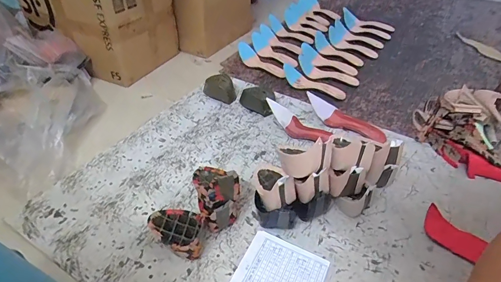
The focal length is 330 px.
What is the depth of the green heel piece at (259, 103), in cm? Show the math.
Endpoints: (239, 100), (275, 100)
True size ≈ 10.6 cm
Apparent size = 275 - 239 = 36 px
Depth = focal length × true size / apparent size = 330 × 10.6 / 36 = 97.2 cm
